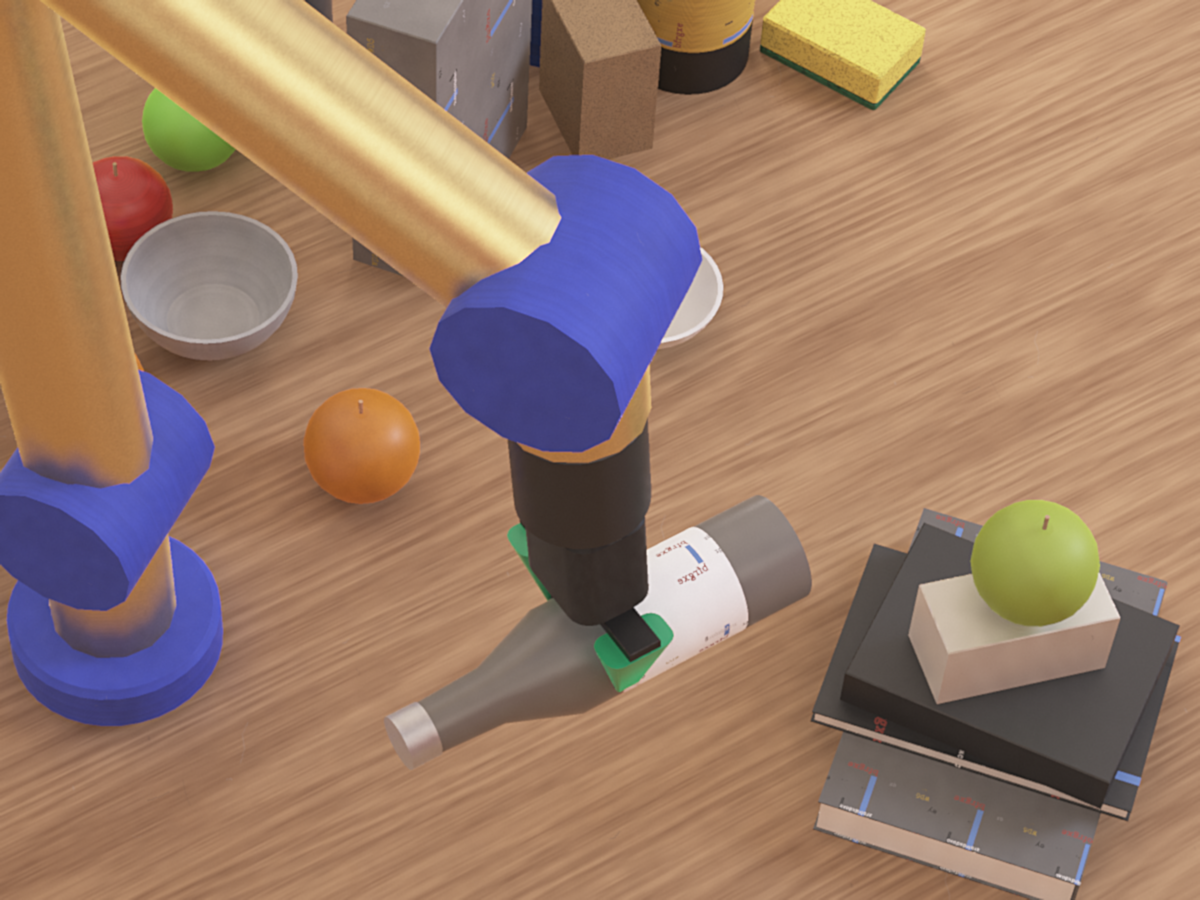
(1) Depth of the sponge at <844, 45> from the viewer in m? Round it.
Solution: 2.1 meters
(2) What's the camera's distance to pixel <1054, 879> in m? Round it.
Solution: 1.7 meters
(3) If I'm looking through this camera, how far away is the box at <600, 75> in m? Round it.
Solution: 2.0 meters
